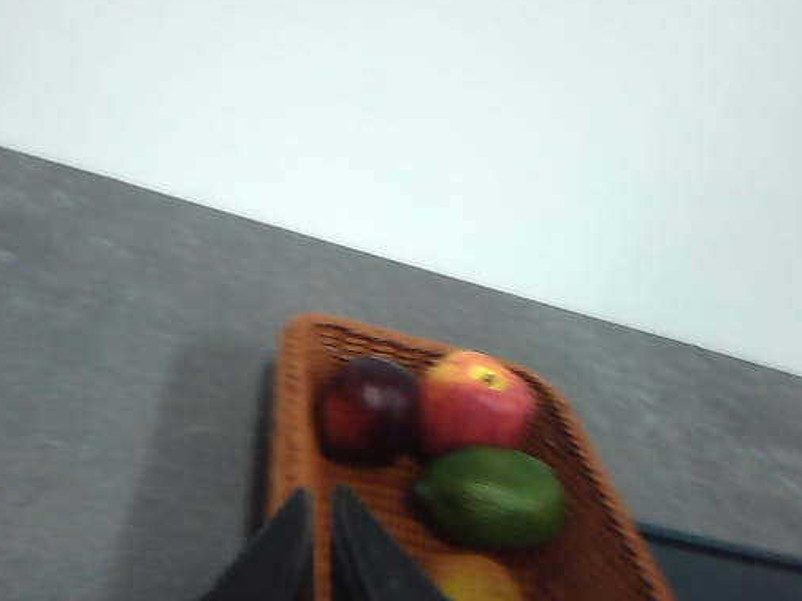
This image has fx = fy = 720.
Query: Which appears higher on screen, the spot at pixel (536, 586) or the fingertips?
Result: The fingertips are higher in the picture.
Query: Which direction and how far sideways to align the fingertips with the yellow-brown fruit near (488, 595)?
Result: Laterally, the yellow-brown fruit near (488, 595) lies away from the gripper tips by 7.1 centimeters right.
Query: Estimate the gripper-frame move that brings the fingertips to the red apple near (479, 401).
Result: The TCP reaches the red apple near (479, 401) after a tool-frame translation of 9.0 centimeters right, 11.2 centimeters down and 27.3 centimeters forward.
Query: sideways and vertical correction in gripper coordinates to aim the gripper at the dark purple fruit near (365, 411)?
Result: The sideways and vertical offset from the gripper's axis to the dark purple fruit near (365, 411) is 2.3 centimeters right and 11.1 centimeters down.
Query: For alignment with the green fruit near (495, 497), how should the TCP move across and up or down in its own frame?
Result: The sideways and vertical offset from the gripper's axis to the green fruit near (495, 497) is 8.9 centimeters right and 14.1 centimeters down.
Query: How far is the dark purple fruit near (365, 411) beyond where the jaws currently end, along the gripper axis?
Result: The dark purple fruit near (365, 411) lies ahead of the gripper tips, along the gripper axis, by 26.0 centimeters.
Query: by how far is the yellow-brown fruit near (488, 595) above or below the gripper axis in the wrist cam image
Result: The tool-frame vertical offset from the gripper line to the yellow-brown fruit near (488, 595) comes out to 14.3 centimeters down.
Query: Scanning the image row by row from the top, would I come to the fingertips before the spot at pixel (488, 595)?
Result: Yes.
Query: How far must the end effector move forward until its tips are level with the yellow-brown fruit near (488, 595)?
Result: Only counting the approach direction, the yellow-brown fruit near (488, 595) is forward of the fingertip plane by 14.7 centimeters.
